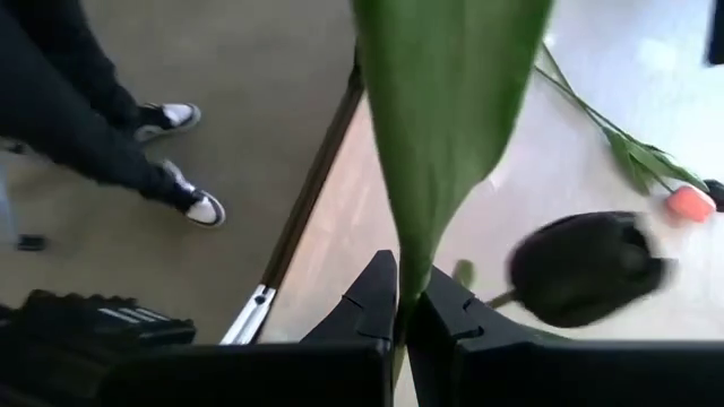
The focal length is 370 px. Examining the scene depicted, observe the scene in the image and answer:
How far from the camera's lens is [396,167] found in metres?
0.072

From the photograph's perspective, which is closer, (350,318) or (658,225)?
(350,318)

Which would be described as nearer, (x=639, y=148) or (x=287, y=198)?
(x=639, y=148)

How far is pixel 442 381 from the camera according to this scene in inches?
2.62

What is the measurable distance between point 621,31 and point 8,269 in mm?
1712

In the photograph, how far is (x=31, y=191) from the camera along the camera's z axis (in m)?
1.233

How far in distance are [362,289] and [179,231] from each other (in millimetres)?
1317

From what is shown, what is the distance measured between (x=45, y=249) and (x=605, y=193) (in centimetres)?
154.0

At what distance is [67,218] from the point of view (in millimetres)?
1218

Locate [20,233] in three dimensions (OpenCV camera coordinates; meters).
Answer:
(-1.141, 0.098, 1.192)

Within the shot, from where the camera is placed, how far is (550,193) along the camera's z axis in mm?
464

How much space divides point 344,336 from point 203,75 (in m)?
1.558

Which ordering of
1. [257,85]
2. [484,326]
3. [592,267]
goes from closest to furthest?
[484,326] < [592,267] < [257,85]

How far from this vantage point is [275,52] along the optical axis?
56.70 inches

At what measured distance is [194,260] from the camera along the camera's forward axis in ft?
3.953

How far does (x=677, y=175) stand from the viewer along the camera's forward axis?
18.22 inches

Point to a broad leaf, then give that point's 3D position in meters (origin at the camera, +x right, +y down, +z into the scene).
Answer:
(410, 277), at (0.009, 0.017, 0.084)

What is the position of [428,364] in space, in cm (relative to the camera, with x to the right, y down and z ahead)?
(1.2, 3.3, 7.5)
